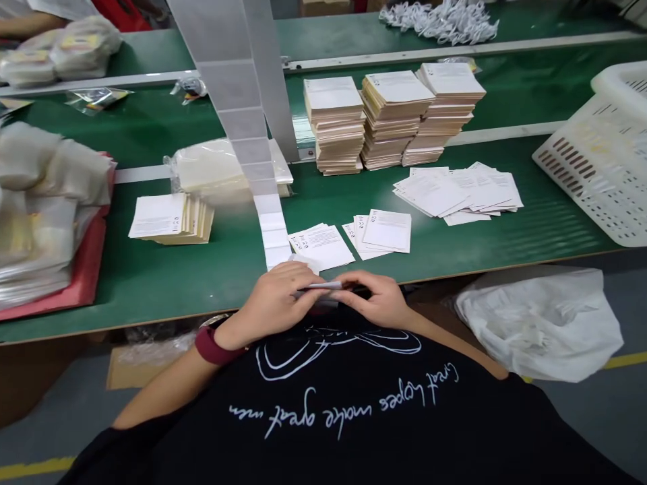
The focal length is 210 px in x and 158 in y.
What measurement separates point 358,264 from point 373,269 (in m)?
0.025

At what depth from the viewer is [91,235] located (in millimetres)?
355

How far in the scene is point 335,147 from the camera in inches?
13.46

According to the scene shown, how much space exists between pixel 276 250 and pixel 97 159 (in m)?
0.387

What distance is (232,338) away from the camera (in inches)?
8.65

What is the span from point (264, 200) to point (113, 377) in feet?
3.017

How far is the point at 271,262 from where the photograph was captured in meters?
0.336

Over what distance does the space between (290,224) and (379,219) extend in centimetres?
15.8

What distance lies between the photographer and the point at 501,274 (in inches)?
25.85

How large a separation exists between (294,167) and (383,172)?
183 millimetres

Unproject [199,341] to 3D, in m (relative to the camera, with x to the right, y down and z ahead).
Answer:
(-0.134, 0.143, 0.231)

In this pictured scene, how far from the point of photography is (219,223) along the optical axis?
0.413m

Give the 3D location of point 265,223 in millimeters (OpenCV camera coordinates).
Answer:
(-101, -44, 370)

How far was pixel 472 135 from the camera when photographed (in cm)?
46.2

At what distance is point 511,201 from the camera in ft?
1.201

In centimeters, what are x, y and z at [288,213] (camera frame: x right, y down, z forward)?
(-6.3, -7.0, 38.1)

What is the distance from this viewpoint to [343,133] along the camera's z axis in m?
0.316

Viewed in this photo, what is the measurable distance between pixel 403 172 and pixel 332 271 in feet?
0.986
